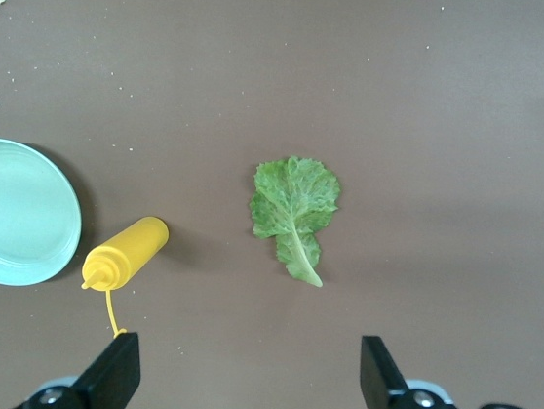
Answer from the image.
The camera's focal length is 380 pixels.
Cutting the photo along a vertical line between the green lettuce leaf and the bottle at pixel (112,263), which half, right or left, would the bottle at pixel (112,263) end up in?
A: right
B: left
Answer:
B
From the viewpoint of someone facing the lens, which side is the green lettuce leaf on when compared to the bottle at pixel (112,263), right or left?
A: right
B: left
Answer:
B
